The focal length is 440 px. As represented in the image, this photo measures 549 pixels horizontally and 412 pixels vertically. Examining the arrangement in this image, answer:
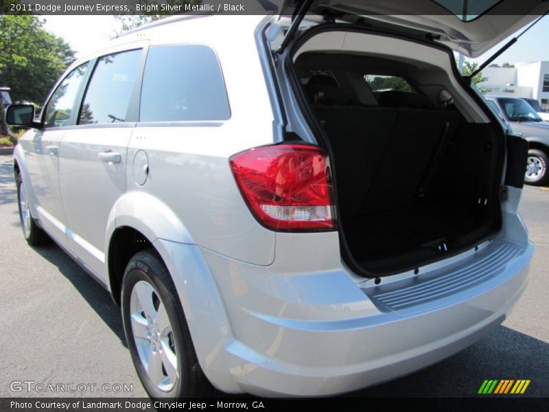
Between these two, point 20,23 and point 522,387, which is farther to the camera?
point 20,23

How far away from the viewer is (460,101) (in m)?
2.91

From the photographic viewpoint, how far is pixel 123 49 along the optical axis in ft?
8.88

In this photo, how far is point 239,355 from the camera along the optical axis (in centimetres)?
163

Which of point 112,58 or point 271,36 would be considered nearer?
point 271,36

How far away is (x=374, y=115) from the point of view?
2.70 meters

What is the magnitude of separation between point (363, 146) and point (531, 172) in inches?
328

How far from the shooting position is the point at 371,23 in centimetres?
215

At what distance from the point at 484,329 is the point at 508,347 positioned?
1043mm

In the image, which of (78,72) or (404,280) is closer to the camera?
(404,280)

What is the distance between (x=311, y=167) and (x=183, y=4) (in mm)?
10352

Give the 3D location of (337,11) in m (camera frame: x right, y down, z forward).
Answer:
(0.29, -0.88, 1.96)

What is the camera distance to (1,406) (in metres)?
2.28

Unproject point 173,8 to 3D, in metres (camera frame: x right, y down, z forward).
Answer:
(-2.53, -4.96, 10.97)

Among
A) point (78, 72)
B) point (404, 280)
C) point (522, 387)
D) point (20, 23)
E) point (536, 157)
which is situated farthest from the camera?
point (20, 23)

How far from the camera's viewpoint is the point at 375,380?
167 cm

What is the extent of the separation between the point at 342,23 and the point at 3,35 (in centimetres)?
1508

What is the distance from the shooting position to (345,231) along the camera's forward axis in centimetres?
269

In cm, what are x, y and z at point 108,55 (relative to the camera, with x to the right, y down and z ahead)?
(-111, -100, 291)

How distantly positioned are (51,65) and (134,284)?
36610mm

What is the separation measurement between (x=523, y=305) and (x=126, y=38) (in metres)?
3.49

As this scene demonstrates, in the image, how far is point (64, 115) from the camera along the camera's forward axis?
3.39m

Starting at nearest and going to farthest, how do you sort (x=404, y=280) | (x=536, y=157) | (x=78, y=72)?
(x=404, y=280), (x=78, y=72), (x=536, y=157)
